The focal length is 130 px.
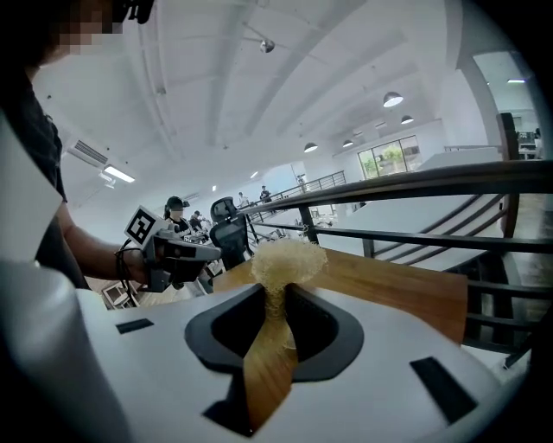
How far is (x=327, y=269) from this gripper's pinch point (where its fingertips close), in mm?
476

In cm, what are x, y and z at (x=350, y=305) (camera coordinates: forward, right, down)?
(6.0, 4.3, 4.9)

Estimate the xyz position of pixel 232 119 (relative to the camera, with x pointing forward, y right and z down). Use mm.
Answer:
(3099, -1233, -2864)

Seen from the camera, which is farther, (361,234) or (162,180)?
(162,180)

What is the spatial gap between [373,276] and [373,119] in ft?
20.99

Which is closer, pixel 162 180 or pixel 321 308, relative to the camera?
pixel 321 308

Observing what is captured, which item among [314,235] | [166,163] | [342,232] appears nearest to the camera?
[342,232]

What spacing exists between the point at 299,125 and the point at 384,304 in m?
5.51

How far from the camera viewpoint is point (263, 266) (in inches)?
3.92

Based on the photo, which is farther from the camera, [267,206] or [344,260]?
[267,206]

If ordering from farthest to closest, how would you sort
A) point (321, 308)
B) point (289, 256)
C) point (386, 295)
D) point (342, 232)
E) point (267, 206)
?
point (267, 206) → point (342, 232) → point (386, 295) → point (289, 256) → point (321, 308)

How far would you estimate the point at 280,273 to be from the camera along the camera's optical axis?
9.7 cm

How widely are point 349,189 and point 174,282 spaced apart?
0.65 m

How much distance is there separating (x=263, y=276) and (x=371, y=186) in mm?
502

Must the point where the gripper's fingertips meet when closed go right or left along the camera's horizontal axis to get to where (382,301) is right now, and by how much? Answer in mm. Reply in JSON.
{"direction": "right", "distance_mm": 304}

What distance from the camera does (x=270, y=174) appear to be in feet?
17.65

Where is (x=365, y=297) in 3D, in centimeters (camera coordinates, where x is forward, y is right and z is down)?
(30.5, 26.6, 23.0)

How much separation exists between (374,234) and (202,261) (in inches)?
24.93

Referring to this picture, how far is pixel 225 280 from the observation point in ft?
2.31

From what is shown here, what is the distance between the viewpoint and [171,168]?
146.66 inches

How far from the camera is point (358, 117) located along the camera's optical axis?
3.87 metres

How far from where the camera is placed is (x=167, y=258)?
0.20 m

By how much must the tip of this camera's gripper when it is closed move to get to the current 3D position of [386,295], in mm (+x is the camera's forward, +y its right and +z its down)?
(164, 326, 164)

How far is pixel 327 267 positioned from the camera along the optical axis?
0.50m

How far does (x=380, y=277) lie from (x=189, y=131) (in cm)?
448.0

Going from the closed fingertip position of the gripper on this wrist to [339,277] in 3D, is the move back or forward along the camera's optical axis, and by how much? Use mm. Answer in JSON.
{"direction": "forward", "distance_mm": 323}

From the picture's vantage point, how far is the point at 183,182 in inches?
164.83
